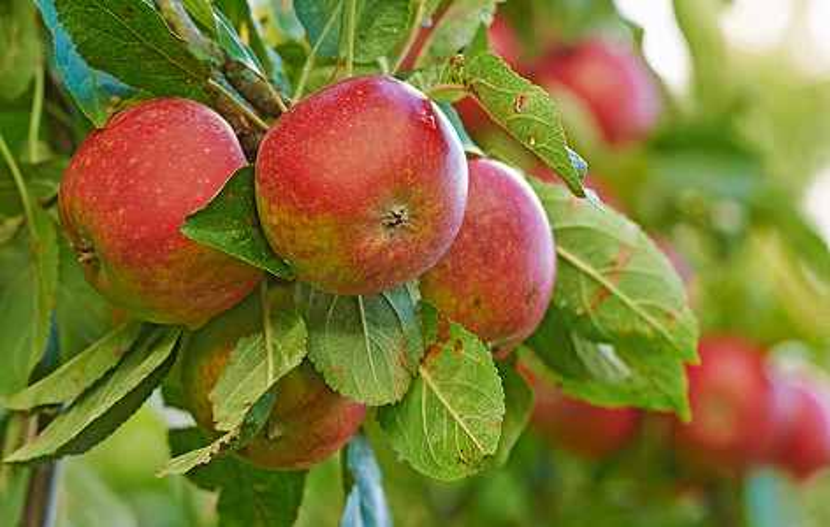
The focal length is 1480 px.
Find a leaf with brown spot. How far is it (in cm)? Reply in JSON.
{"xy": [447, 406], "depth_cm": 48.6}
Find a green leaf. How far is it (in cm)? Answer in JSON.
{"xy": [616, 280], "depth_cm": 57.9}
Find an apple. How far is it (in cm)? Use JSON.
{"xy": [153, 209], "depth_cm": 47.0}
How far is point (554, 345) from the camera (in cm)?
59.3
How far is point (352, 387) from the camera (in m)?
0.486
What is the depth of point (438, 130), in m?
0.469
